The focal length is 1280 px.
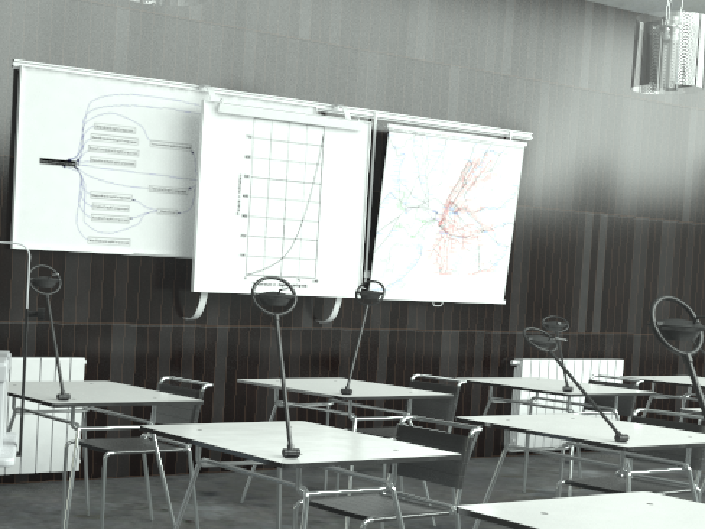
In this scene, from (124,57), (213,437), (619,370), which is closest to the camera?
(213,437)

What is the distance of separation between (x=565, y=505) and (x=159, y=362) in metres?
4.35

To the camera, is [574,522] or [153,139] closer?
[574,522]

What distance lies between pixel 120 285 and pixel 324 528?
194 cm

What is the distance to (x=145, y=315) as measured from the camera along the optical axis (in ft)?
23.7

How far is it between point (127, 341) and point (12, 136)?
1.31m

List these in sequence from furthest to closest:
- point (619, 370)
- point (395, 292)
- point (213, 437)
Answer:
point (619, 370) > point (395, 292) > point (213, 437)

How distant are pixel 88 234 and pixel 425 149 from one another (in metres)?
2.38

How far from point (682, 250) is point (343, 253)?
346 centimetres

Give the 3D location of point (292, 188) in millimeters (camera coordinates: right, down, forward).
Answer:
(-355, -444, 7553)

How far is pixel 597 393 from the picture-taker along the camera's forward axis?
6.85 m

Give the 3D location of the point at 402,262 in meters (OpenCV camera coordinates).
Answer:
(0.32, -0.01, 8.25)

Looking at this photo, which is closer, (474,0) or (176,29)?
(176,29)

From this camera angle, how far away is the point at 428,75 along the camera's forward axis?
8484 mm

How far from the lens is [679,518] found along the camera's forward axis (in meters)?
3.17

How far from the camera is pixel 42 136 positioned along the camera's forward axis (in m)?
6.78

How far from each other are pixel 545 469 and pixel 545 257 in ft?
5.07

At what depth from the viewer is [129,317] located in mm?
7161

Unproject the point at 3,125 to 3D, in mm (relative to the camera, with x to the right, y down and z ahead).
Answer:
(-1838, -735, 6690)

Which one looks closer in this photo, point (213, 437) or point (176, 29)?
point (213, 437)

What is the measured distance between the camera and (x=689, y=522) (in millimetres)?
3114

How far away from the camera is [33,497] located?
6.41m

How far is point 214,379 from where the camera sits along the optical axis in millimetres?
7523
